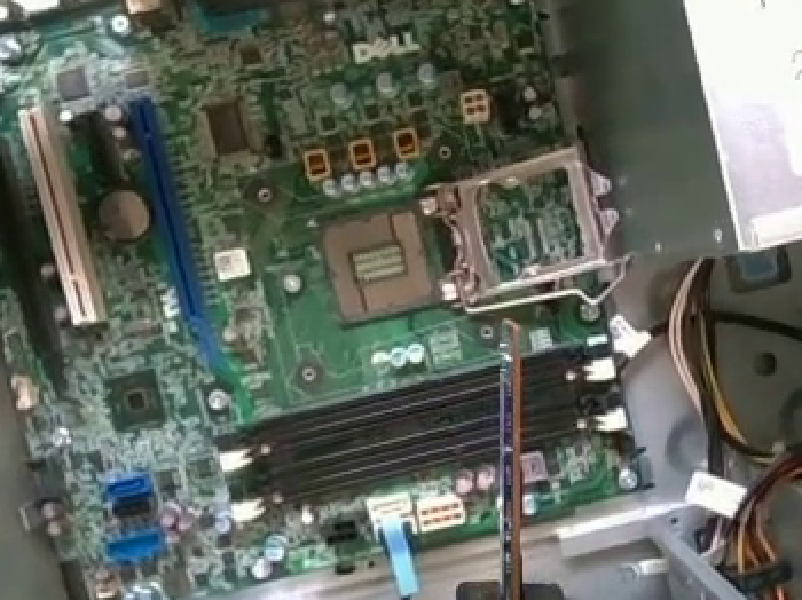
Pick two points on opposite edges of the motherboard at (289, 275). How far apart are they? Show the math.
Physical span ~ 24.8 cm
Edge pixels: (1, 340), (605, 205)
Span in pixels = sqrt((605 - 1)**2 + (340 - 205)**2) = 619 px
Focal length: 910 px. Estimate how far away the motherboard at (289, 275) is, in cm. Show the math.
Depth = focal length * physical span / span in pixels = 910 * 24.8 / 619 = 36.5 cm
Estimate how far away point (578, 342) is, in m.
0.36
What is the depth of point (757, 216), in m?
0.23
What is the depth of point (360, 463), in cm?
37.0
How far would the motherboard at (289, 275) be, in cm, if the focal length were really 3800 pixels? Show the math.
Depth = focal length * physical span / span in pixels = 3800 * 24.8 / 619 = 152.2 cm
